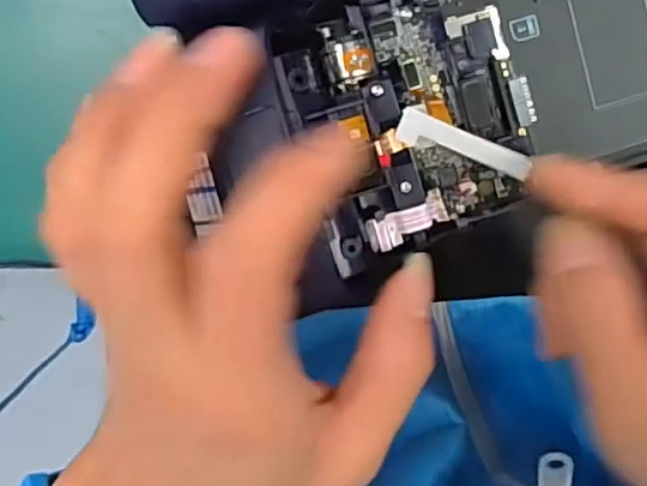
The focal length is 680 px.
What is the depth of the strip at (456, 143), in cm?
20.0
